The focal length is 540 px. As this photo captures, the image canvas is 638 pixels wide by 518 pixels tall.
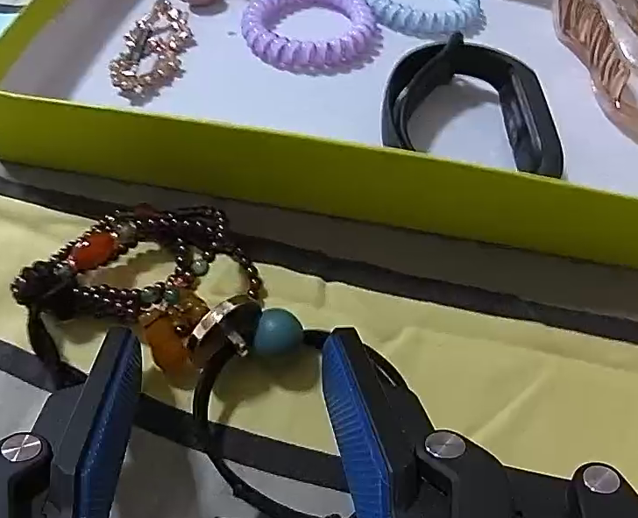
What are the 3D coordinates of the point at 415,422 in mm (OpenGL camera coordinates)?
(17, -28, -91)

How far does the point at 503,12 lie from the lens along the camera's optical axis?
0.215 m

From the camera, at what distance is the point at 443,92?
7.12 inches

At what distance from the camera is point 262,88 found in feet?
0.585

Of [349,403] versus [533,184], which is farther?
[533,184]

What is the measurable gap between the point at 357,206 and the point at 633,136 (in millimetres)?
120

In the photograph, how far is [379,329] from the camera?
13.6 cm

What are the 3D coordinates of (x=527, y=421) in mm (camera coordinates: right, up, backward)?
(53, -41, -124)

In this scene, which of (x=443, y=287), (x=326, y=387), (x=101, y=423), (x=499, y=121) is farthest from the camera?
(x=499, y=121)

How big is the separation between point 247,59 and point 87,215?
84 millimetres

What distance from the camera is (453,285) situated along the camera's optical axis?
144mm

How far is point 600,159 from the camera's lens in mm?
171

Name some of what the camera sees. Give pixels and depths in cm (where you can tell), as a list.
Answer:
- black band [476, 102]
- brown beaded bracelet [136, 274]
- green tray [372, 190]: 13.7 cm
- purple coil tie [308, 24]

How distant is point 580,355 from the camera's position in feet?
0.439

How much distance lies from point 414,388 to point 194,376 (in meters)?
0.053

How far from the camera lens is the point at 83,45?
18.7 cm

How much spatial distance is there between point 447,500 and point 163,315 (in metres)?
0.079

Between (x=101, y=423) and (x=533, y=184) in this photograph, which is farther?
(x=533, y=184)
